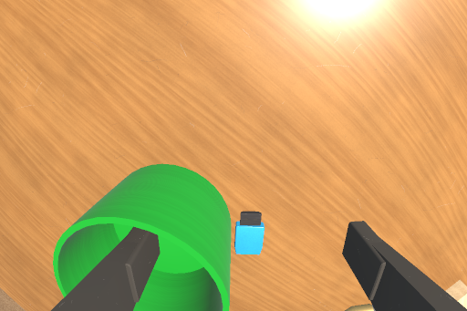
To line the gripper up with the mug, it needs to move 5.4 cm left.
In image space, the end effector points at the mug after moving down.
The horizontal and vertical correction to target the spot at pixel (324, 148) is 4.9 cm right and 3.6 cm up.
The plug located at (249, 233) lies roughly 5.1 cm from the fingertips.
Centering the claw on the spot at pixel (424, 27) means moving it 13.2 cm right and 12.9 cm up.
Relative to the gripper's fingertips, the spot at pixel (394, 139) is positioned 10.5 cm right, 4.2 cm up and 5.5 cm forward.
Moving straight along its axis, the tool tip reaches the level of the spot at pixel (424, 27) after 5.4 cm.
In the pointing direction, the distance still to close between the jaws and the mug is 4.5 cm.
